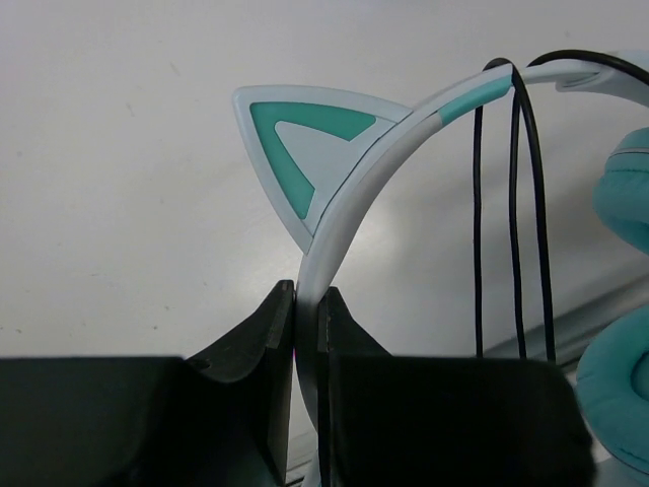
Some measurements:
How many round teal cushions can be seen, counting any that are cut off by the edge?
Two
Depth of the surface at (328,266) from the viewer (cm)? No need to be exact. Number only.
12
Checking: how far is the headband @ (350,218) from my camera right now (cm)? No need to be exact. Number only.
12
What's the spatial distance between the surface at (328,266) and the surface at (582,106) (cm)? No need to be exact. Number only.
30
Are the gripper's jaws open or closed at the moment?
Closed on a white band
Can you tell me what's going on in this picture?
A dark gripper is holding the white band of a pair of white and teal cat-ear headphones, with a black cable looped over the band, above a pale surface.
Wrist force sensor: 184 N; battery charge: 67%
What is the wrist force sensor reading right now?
The wrist force sensor reads 184 N.
